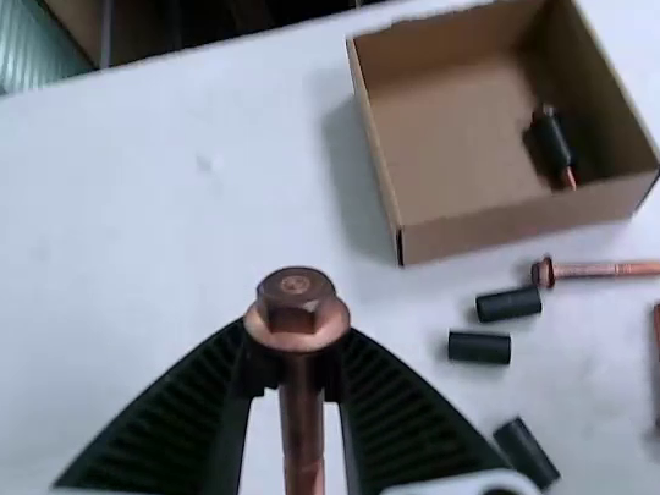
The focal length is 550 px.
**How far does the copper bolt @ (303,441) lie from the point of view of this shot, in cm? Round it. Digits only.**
12

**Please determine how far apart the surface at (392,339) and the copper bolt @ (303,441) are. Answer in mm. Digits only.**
216

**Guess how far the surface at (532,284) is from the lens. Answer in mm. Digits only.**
338

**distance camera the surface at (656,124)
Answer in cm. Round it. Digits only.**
38

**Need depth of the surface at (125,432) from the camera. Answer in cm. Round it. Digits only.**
9

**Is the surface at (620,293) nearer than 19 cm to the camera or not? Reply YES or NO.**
NO.

